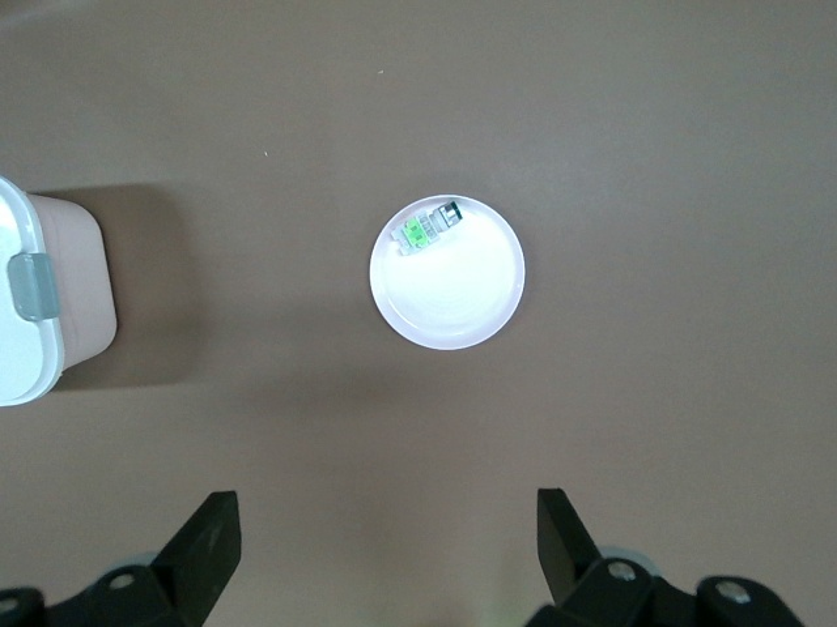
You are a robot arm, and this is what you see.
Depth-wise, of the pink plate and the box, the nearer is the box.
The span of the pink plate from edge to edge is 18.7 cm.
